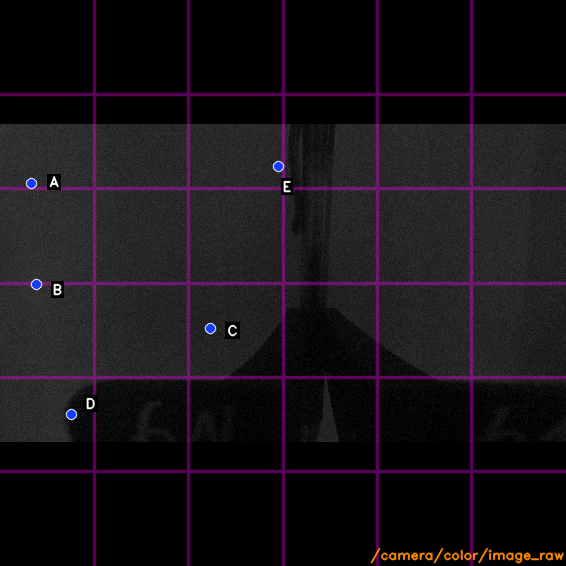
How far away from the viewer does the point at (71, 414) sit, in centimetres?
Approximately 4 centimetres

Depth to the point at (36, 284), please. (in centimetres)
Approximately 12 centimetres

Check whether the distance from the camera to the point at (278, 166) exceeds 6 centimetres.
Yes

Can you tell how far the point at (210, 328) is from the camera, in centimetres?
Approximately 13 centimetres

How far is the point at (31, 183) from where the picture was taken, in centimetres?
Approximately 12 centimetres

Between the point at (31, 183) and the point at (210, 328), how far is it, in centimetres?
Approximately 9 centimetres

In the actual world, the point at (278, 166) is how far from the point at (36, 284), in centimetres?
Approximately 11 centimetres

